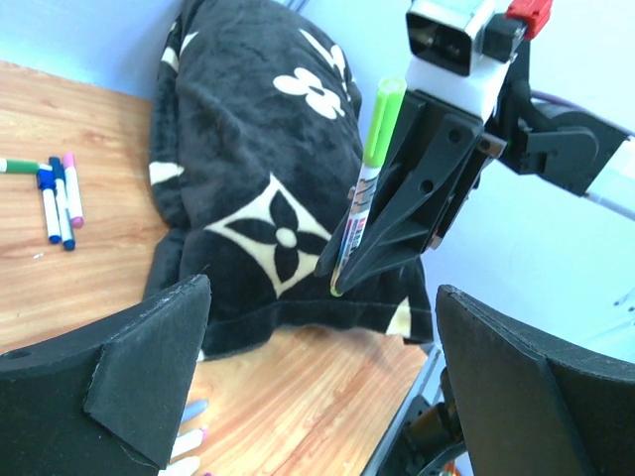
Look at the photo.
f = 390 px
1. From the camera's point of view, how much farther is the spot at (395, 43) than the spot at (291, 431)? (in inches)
roughly 15.0 in
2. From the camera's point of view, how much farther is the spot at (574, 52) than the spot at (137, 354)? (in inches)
roughly 21.1 in
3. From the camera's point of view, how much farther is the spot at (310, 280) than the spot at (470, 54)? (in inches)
roughly 9.5 in
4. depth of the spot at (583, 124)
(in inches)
roughly 11.3 in
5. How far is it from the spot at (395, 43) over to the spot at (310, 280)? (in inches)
roughly 22.7 in
